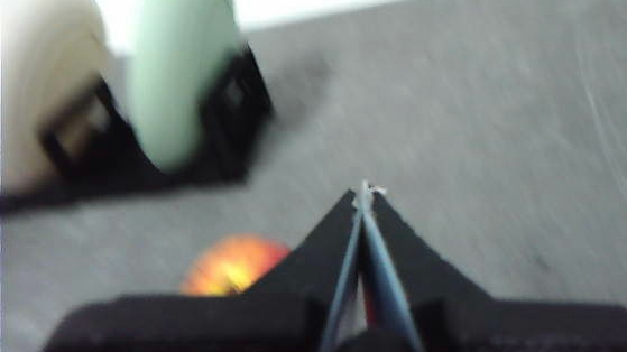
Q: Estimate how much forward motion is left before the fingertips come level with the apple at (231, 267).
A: 4.1 inches
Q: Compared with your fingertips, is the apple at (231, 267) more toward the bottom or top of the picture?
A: bottom
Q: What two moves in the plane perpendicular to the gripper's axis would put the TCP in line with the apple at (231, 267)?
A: 2.8 inches left, 4.2 inches down
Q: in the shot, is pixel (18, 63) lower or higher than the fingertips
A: higher
